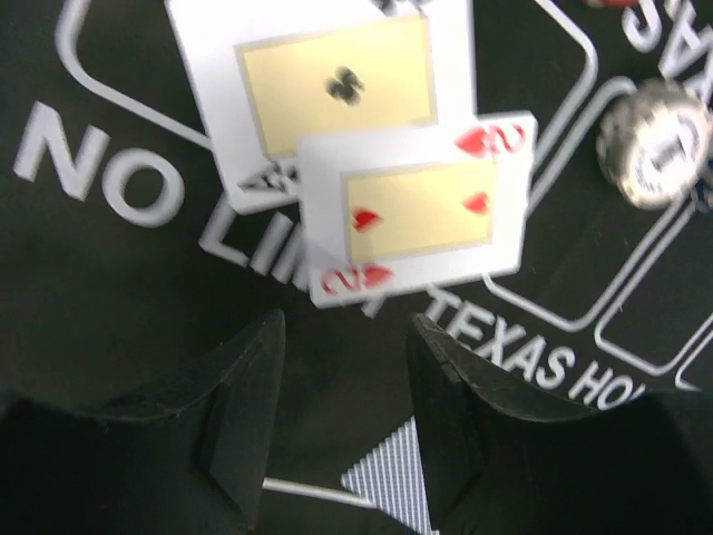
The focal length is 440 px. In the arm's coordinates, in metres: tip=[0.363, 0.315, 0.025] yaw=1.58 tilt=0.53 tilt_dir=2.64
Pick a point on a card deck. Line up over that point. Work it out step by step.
Card deck: at (409, 208)
Spot straight below the gripper: (332, 296)
Offset right in the image ≈ 0.028 m
Offset up in the image ≈ 0.032 m
Image right, in the arm's axes = (cos(yaw), sin(yaw)) = (cos(1.58), sin(1.58)) = (-0.009, 1.000)
Image up, in the arm's axes = (-sin(yaw), cos(yaw)) = (-1.000, -0.009)
Move = offset right · image right + offset up · image up = 0.028 · (-0.009, 1.000) + 0.032 · (-1.000, -0.009) = (-0.032, 0.028) m
Goal = tip + move = (0.363, 0.315) + (-0.032, 0.028) = (0.331, 0.343) m
Length of the move = √((-0.032)² + 0.028²) = 0.043 m
Already lined up (within 0.02 m)? 0.043 ≥ 0.02, so no
